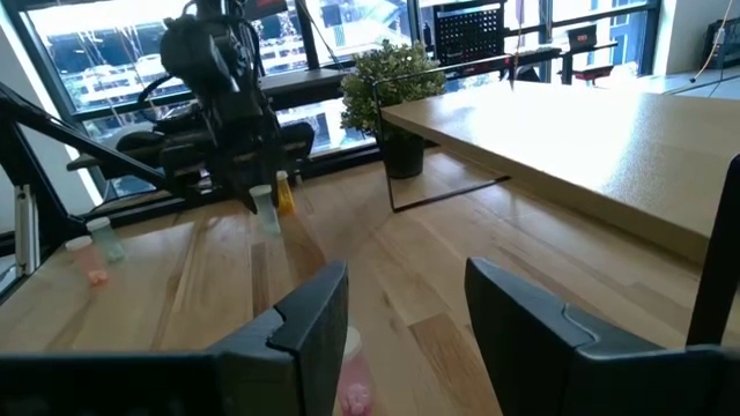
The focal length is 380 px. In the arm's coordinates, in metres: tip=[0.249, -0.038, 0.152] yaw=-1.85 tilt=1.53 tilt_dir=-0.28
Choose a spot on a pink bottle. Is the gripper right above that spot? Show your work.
Pink bottle: at (353, 391)
Going straight down, the gripper lands: below the image
Error right in the image ≈ -0.054 m
Error up in the image ≈ 0.109 m
Image right, in the arm's axes = (cos(yaw), sin(yaw)) = (cos(-1.85), sin(-1.85)) = (-0.276, -0.961)
Image up, in the arm's axes = (-sin(yaw), cos(yaw)) = (0.961, -0.276)
Move = error right * image right + error up * image up = -0.054 * (-0.276, -0.961) + 0.109 * (0.961, -0.276) = (0.120, 0.022) m
Goal = tip + move = (0.249, -0.038) + (0.120, 0.022) = (0.369, -0.016) m
Length of the move = sqrt(0.120^2 + 0.022^2) = 0.122 m
Lined up (within 0.02 m)? 0.122 >= 0.02, so no
